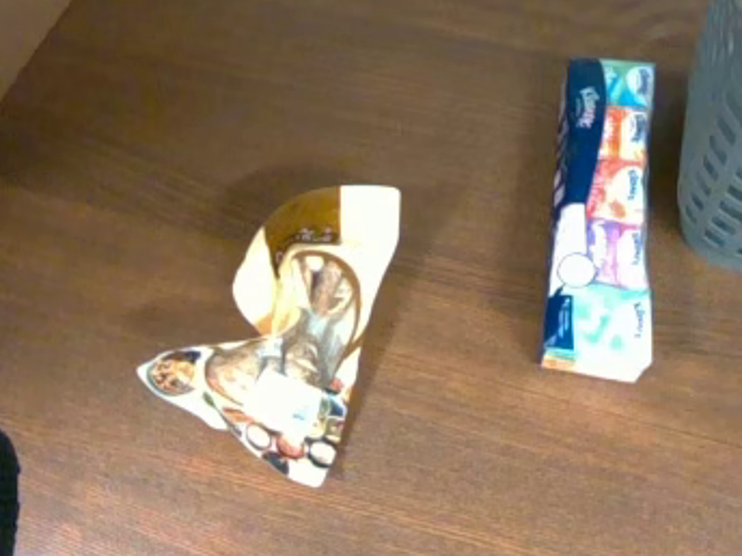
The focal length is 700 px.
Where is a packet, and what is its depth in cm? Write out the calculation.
Location: (266, 386)
Edges: (226, 430), (379, 188)
Size in pixels = √((379 - 226)² + (430 - 188)²) = 286 px
True size ≈ 20.1 cm
Distance = focal length · true size / size in pixels = 700 · 20.1 / 286 = 49.2 cm
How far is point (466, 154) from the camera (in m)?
0.623
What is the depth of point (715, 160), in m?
0.459
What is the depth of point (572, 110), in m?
0.577
